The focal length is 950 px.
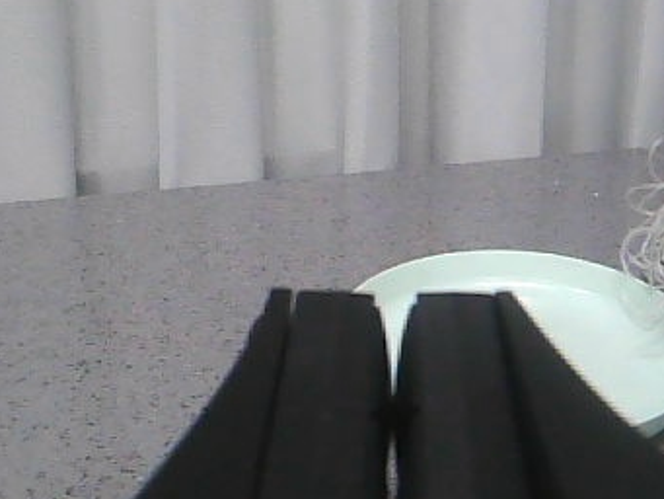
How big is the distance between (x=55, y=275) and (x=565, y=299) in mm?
310

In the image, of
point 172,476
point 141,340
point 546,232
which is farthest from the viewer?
point 546,232

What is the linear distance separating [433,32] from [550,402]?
720 mm

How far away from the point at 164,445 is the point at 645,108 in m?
0.546

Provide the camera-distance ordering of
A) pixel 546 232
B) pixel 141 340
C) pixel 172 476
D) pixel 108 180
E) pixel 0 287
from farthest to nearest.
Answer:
pixel 108 180 > pixel 546 232 > pixel 0 287 > pixel 141 340 > pixel 172 476

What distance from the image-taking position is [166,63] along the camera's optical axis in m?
0.704

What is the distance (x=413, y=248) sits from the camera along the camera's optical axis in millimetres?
631

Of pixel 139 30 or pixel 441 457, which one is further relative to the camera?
pixel 139 30

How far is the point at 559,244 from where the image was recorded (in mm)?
627

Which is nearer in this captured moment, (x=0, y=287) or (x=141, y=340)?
(x=141, y=340)

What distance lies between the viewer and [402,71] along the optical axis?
2.550ft

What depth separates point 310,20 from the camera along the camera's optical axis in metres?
0.742

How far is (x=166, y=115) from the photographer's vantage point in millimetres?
723

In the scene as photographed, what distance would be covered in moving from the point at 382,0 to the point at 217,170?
185 mm

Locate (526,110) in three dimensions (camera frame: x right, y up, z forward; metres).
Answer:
(0.163, 0.116, 0.784)

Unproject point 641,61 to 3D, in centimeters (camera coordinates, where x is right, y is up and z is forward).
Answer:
(26.5, 15.9, 79.0)

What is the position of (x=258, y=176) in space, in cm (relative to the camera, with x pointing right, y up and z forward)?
(-5.9, 5.8, 76.6)

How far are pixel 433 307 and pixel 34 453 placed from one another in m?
0.366

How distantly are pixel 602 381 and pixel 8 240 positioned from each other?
0.405 meters

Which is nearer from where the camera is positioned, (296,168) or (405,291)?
(405,291)

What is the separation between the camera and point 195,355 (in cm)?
51.5

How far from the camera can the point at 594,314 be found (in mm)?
527

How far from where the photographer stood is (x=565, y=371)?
0.312 feet
